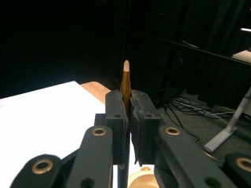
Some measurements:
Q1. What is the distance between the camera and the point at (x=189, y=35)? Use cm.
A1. 150.5 centimeters

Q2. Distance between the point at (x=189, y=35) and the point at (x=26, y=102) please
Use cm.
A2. 142.3 centimeters

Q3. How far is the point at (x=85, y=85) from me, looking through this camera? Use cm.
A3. 66.2 centimeters

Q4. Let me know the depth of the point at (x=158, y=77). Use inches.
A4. 60.5 inches

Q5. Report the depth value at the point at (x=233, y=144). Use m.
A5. 1.523 meters

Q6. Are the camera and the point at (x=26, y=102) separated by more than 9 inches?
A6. yes

